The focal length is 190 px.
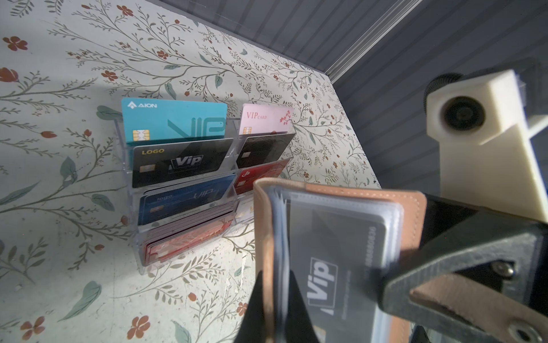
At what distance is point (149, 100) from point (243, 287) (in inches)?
8.61

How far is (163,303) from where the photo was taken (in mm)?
191

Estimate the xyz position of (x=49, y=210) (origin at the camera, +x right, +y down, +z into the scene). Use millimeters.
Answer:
(-198, 31, 169)

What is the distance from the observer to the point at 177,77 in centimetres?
30.4

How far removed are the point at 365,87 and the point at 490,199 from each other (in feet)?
2.17

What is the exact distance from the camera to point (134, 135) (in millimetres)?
149

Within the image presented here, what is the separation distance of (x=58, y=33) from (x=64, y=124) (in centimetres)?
11.7

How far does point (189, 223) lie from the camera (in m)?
0.18

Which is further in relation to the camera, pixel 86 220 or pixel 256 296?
pixel 86 220

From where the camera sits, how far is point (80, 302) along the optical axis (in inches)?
6.29

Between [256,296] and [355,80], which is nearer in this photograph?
[256,296]

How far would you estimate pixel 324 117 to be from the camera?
565 millimetres

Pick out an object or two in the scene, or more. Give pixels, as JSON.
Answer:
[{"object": "black card", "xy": [334, 267]}]

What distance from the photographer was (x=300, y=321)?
6.4cm

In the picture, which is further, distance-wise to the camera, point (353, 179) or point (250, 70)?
point (353, 179)

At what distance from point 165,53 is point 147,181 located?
0.24 metres

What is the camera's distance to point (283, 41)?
0.56m

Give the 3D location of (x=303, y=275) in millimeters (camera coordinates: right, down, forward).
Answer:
(15, 51, 101)
